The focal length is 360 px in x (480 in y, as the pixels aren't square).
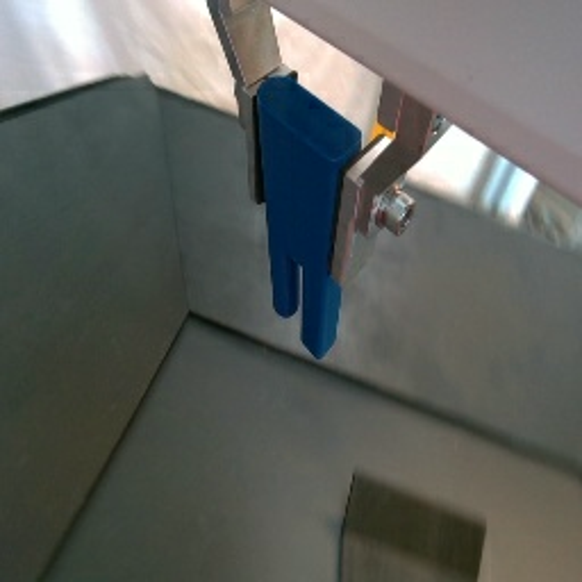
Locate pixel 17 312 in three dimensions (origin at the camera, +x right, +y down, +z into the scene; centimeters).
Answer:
(-19.7, 1.1, 25.9)

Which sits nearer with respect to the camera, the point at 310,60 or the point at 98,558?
the point at 98,558

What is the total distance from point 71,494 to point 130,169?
9.99 inches

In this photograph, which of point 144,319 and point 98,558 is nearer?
point 98,558

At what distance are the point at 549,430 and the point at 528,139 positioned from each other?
47.9 cm

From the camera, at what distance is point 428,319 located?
436 mm

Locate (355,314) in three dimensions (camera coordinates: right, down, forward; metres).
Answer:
(0.087, 0.020, 0.434)

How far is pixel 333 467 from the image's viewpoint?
35.1cm

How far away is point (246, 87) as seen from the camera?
0.125m

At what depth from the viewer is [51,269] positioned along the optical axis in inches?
11.40

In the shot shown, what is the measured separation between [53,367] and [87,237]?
0.319 feet

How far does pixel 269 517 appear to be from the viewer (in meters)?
0.306

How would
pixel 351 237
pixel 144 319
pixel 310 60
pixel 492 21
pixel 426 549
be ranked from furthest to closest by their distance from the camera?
pixel 310 60
pixel 144 319
pixel 426 549
pixel 351 237
pixel 492 21

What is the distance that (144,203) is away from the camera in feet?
1.320

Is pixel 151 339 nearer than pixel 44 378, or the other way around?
pixel 44 378

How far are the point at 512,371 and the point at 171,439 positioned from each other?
398 millimetres

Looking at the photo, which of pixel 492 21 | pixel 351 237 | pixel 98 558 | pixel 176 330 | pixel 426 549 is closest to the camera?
pixel 492 21

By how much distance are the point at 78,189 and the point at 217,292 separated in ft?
0.552

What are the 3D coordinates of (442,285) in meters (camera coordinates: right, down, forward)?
(0.197, -0.007, 0.443)

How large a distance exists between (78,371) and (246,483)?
0.160 meters

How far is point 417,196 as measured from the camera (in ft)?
1.507

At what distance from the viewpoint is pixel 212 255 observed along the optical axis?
0.440m

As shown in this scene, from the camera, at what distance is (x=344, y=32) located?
0.079m
